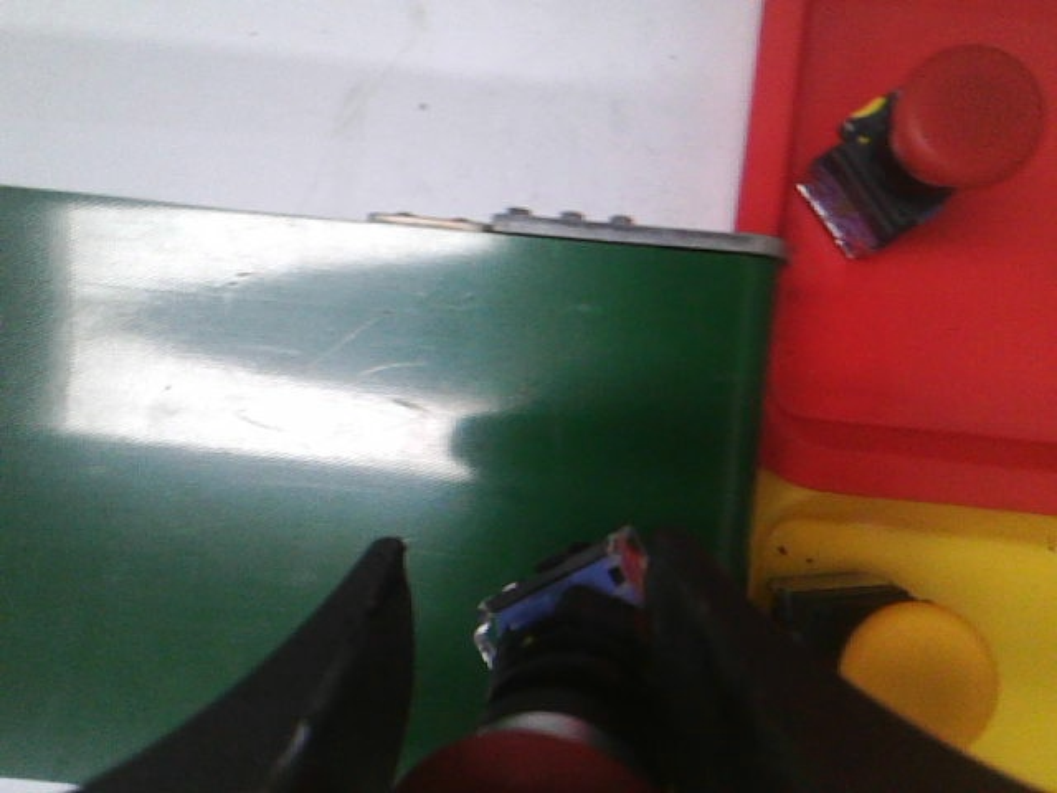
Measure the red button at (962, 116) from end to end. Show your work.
Actual size ~ 3.7 cm
Opposite edges: (894, 116), (1042, 116)
Size in pixels = 1042 - 894 = 148 px
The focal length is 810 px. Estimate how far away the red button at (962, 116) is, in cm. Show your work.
Distance from the camera = focal length * actual size / size in pixels = 810 * 3.7 / 148 = 20.2 cm
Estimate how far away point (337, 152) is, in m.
0.290
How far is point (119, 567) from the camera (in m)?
0.206
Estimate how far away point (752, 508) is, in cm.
21.3
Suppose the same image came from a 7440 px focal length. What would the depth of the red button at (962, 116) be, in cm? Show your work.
Distance from the camera = focal length * actual size / size in pixels = 7440 * 3.7 / 148 = 186.0 cm
